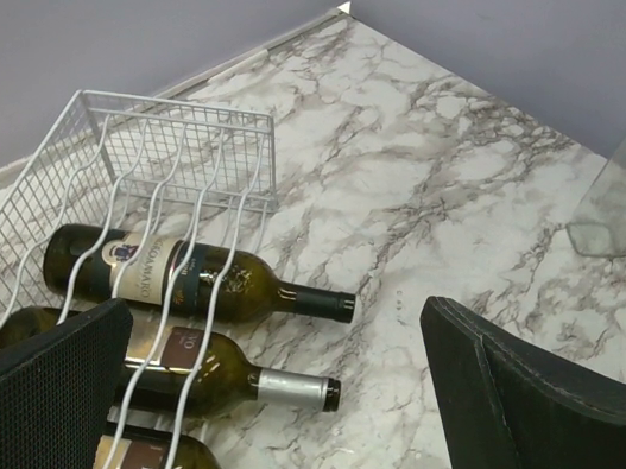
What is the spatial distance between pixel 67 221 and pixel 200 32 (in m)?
0.343

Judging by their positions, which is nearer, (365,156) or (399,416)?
(399,416)

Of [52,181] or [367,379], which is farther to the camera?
[52,181]

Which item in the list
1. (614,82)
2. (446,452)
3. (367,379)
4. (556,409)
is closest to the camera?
(556,409)

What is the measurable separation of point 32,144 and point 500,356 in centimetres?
70.8

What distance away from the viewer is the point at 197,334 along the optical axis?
427 millimetres

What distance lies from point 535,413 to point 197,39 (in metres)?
0.770

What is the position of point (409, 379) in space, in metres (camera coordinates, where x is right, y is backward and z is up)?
(0.092, -0.493, -0.139)

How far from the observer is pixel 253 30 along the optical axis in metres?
0.823

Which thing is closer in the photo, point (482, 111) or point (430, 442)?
point (430, 442)

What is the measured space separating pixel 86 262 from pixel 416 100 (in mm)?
519

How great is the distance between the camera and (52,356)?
10.1 cm

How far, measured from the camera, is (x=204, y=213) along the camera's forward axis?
24.08 inches

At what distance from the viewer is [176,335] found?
424 millimetres

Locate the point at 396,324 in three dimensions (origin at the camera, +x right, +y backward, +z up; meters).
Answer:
(0.085, -0.528, -0.093)

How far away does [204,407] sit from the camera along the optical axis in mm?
409

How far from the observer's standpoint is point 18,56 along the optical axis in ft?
1.928

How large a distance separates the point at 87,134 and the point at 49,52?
0.376ft

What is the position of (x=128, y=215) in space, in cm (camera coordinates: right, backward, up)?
(-21.9, -60.6, 2.2)

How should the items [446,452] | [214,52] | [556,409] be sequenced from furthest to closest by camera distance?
[214,52], [446,452], [556,409]

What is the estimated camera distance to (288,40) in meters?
0.851

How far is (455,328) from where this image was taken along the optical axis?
0.122 meters

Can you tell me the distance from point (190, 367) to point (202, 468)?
0.250 ft
